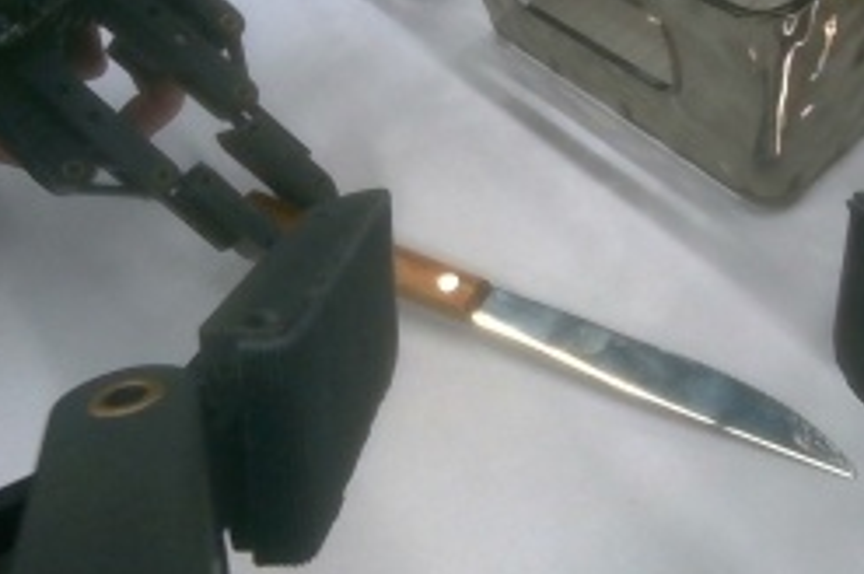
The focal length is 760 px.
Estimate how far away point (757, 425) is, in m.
0.191
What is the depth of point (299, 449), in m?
0.067
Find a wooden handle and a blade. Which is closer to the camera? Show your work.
Wooden handle: at (438, 285), depth ≈ 23.1 cm
Blade: at (666, 379), depth ≈ 20.4 cm
Depths: 20.4 < 23.1
Answer: blade
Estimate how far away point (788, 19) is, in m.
0.173
